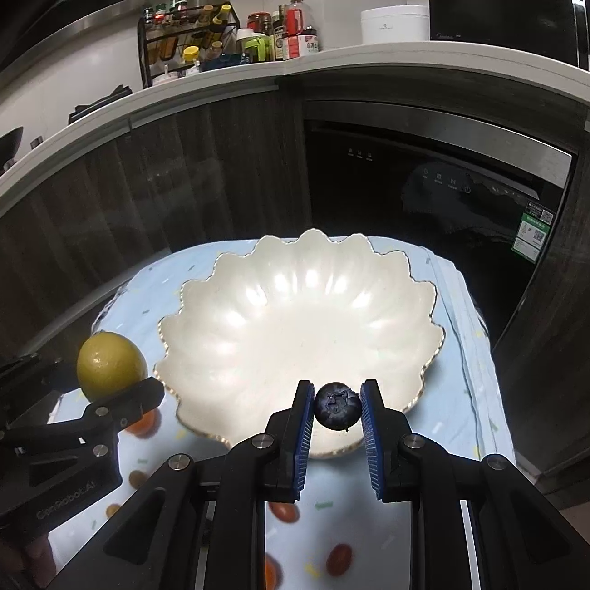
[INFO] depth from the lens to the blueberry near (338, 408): 109 millimetres.
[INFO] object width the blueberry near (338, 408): 20 millimetres.
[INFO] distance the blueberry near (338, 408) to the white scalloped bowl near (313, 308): 243 millimetres.
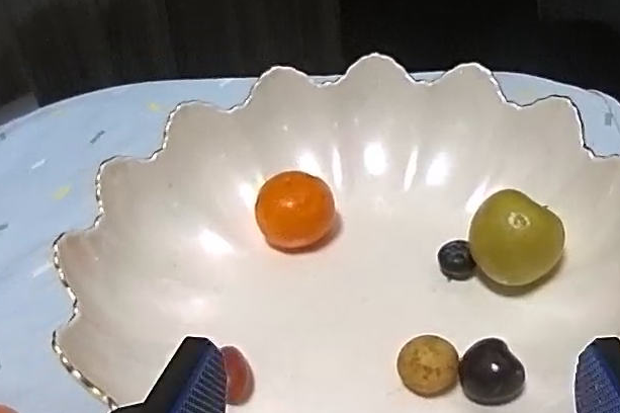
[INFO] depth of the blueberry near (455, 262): 322 millimetres.
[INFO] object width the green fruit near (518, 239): 47 millimetres.
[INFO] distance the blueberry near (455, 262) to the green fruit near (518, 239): 41 millimetres.
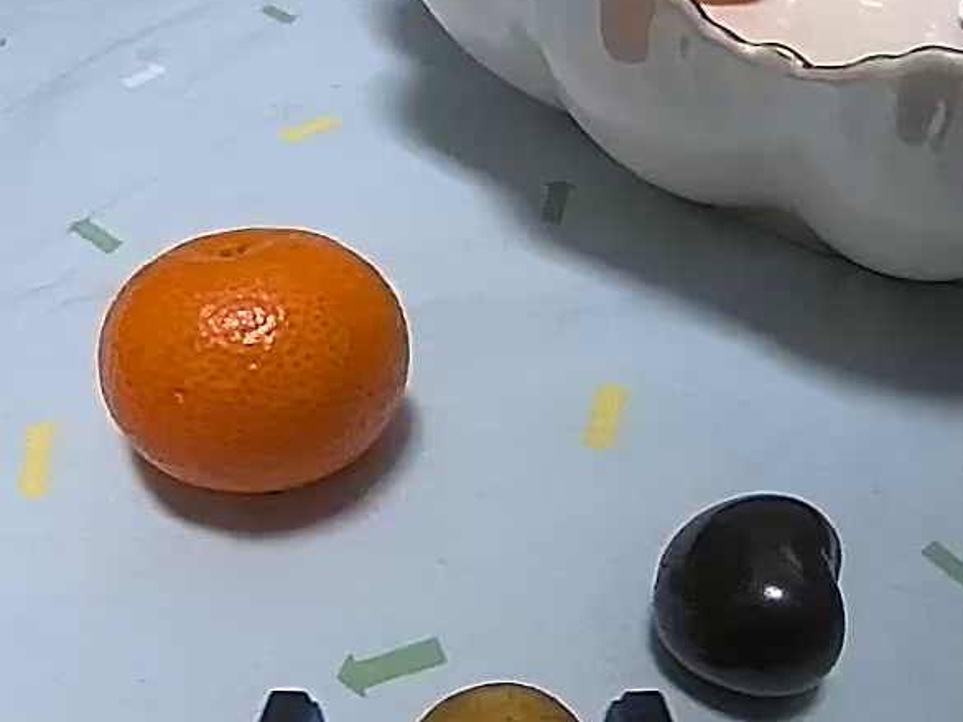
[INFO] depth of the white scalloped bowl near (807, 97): 139 millimetres.
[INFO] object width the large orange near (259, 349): 45 millimetres.
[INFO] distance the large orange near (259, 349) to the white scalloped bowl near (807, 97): 89 millimetres.
